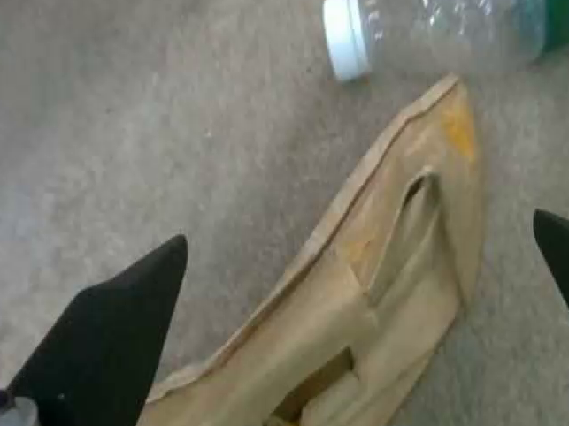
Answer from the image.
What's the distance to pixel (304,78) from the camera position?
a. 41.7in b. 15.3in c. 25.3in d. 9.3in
d.
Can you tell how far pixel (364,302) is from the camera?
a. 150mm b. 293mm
a.
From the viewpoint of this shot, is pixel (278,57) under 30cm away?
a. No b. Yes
b.
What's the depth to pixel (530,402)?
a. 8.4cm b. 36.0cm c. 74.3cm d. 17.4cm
d.
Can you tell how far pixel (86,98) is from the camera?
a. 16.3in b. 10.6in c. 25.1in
b.
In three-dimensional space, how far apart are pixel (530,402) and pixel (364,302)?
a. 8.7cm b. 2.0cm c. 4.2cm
a.
